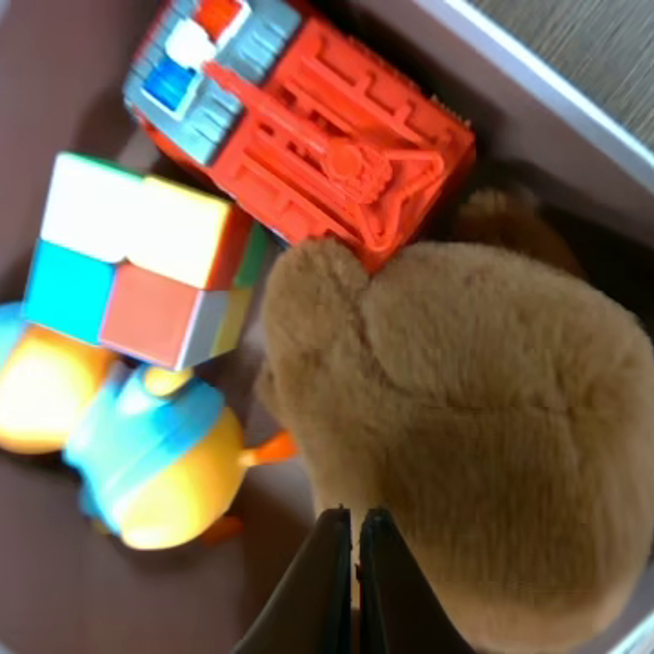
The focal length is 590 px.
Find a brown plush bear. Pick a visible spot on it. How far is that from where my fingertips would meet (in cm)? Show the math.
Where the fingertips would meet: at (355, 537), depth ≈ 9.5 cm
Brown plush bear: at (462, 387), depth ≈ 11.8 cm
Forward = object depth - fingertip depth = 11.8 - 9.5 = 2.3 cm
Right of the fingertips ≈ 2.1 cm
Down from the fingertips ≈ -2.2 cm
Straight-line distance = √(forward² + right² + down²) = √(2.3² + 2.1² + (-2.2)²) = 3.8 cm
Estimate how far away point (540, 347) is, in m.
0.118
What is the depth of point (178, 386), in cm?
18.4
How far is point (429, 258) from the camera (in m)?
0.134
